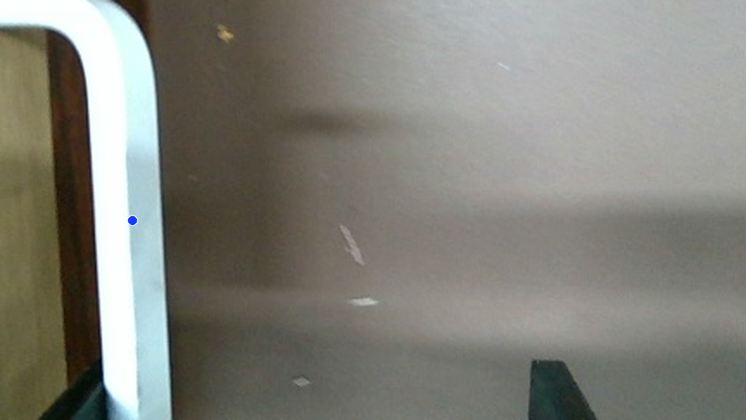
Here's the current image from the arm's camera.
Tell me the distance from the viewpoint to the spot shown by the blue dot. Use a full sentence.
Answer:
The camera sees the spot shown by the blue dot at a depth of 4.9 inches.
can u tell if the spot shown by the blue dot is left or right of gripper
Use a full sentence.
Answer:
Measured against the claw, the spot shown by the blue dot lies left.
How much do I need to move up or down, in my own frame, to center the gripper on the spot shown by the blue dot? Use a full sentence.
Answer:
According to the wrist camera, the spot shown by the blue dot sits relative to the claw's center line at 1.9 inches up.
